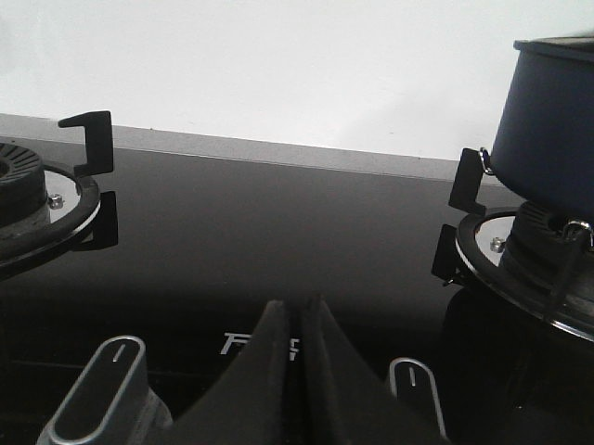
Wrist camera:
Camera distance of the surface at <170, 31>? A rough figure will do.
Approximately 51 cm.
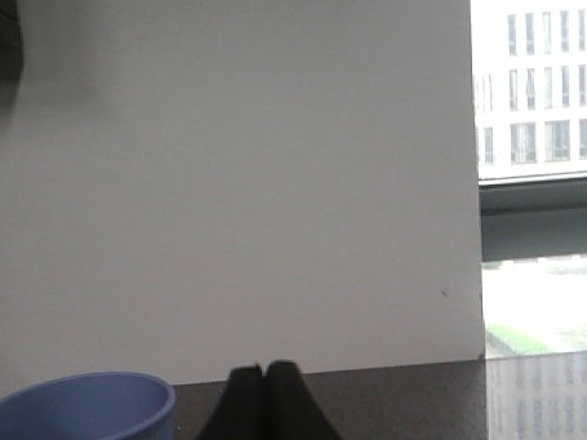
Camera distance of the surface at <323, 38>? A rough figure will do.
Approximately 57 cm.
